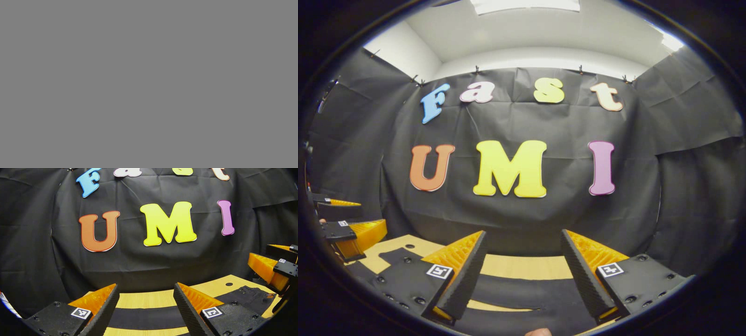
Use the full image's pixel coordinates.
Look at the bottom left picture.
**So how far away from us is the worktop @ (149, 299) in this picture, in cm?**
55.3 centimetres

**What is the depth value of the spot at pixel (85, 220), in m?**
0.627 metres

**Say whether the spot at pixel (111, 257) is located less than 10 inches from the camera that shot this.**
no

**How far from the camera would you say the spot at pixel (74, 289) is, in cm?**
64.6 centimetres

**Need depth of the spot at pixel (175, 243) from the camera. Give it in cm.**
60.9 centimetres

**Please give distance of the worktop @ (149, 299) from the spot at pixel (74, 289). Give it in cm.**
55.0 centimetres

